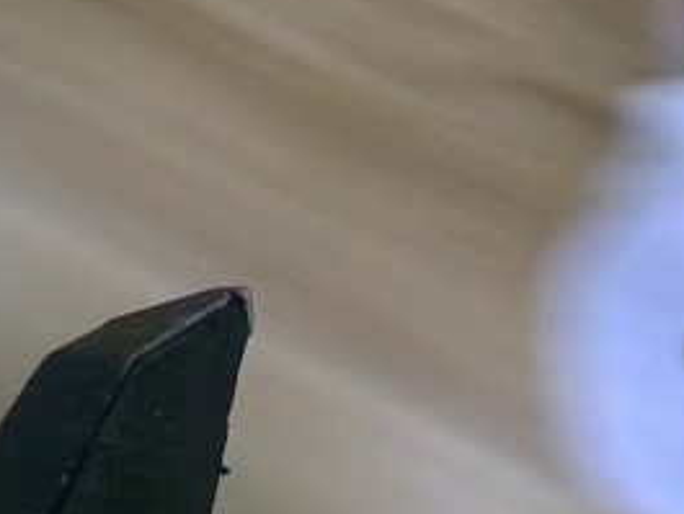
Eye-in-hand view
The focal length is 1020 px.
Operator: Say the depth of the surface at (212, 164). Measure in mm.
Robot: Around 213 mm
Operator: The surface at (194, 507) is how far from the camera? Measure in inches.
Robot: Around 3.6 in
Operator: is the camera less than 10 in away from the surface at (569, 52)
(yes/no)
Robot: Yes
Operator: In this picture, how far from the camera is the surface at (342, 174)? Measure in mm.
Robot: Around 204 mm
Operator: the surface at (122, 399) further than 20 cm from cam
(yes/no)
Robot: No
